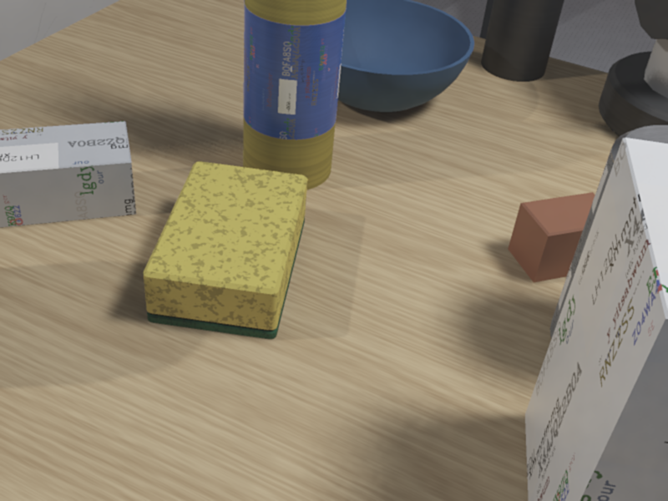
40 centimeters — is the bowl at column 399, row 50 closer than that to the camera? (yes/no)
no
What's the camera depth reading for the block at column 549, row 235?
45.5 centimeters
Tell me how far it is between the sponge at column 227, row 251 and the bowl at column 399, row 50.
31.5 centimeters
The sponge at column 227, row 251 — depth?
42.4 centimeters
